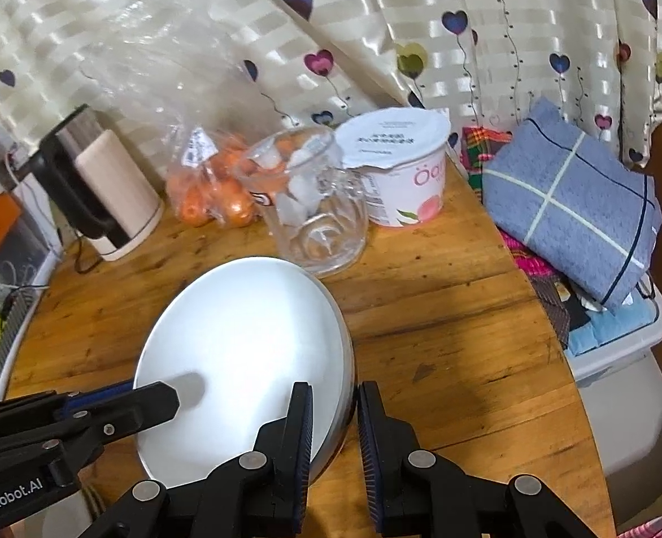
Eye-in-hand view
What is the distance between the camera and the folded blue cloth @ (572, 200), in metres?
approx. 0.460m
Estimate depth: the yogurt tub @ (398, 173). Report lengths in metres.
approx. 0.277m
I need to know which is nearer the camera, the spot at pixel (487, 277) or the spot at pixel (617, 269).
the spot at pixel (487, 277)
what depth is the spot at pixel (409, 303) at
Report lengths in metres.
approx. 0.274m
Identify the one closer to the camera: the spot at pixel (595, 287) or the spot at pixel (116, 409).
the spot at pixel (116, 409)
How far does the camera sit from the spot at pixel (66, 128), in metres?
approx. 0.356m
